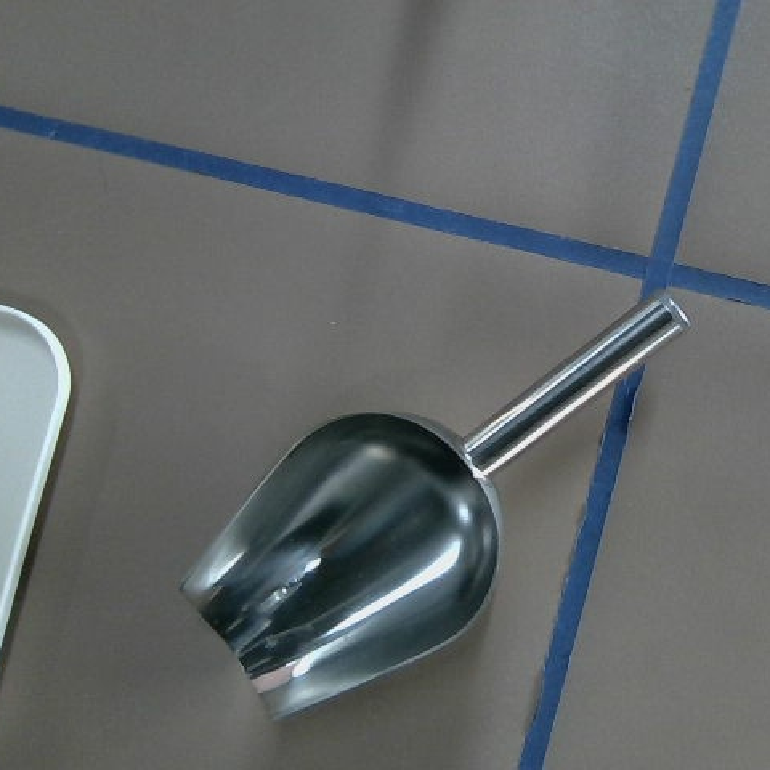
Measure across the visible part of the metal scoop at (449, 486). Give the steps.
True size ≈ 22.8 cm
Opposite edges: (231, 646), (684, 316)
Size in pixels = √((684 - 231)² + (646 - 316)²) = 560 px
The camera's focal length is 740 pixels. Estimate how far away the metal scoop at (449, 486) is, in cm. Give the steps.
Distance = focal length × true size / size in pixels = 740 × 22.8 / 560 = 30.1 cm
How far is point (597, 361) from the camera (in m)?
0.269
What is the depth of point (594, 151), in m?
0.326
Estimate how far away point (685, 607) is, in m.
0.315
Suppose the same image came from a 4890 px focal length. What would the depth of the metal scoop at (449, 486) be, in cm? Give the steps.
Distance = focal length × true size / size in pixels = 4890 × 22.8 / 560 = 199.1 cm
